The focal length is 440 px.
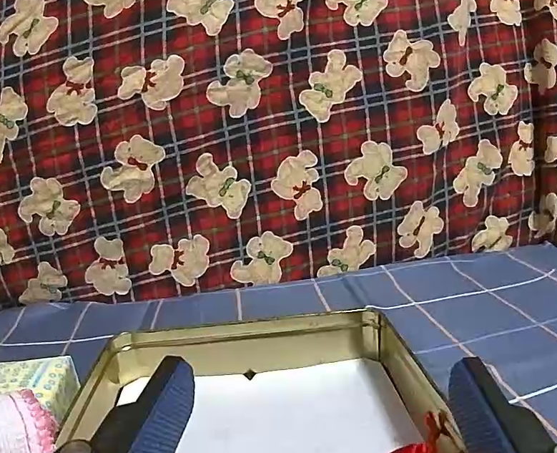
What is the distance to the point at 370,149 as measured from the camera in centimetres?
50.6

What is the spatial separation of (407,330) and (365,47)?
32.1 cm

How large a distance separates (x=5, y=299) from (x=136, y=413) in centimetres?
50.1

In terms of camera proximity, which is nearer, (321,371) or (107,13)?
(321,371)

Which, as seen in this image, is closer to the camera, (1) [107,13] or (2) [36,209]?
(1) [107,13]

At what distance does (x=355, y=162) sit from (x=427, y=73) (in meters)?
0.141

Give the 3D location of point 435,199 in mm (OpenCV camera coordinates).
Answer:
(198, -36, 533)

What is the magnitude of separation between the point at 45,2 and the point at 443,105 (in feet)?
1.580

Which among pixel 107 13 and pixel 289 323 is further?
pixel 107 13

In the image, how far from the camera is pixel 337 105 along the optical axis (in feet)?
1.611

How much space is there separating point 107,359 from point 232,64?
1.068 ft

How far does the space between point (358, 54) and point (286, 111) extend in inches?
4.32

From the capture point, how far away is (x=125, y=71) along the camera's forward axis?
0.432 metres

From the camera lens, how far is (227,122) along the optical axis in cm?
47.3

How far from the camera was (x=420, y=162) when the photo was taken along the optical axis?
0.513 meters

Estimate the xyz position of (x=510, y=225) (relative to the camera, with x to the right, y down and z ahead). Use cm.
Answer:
(32.6, -0.5, 55.7)

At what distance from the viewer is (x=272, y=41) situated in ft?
1.493

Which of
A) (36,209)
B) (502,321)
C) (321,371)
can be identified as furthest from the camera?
(36,209)

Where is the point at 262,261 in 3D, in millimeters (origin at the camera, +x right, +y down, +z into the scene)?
(-20, 42, 523)

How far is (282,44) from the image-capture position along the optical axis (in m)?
0.461

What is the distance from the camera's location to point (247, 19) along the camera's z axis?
444 millimetres

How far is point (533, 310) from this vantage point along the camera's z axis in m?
0.377

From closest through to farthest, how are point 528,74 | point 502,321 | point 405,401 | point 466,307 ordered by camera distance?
point 405,401 < point 502,321 < point 466,307 < point 528,74
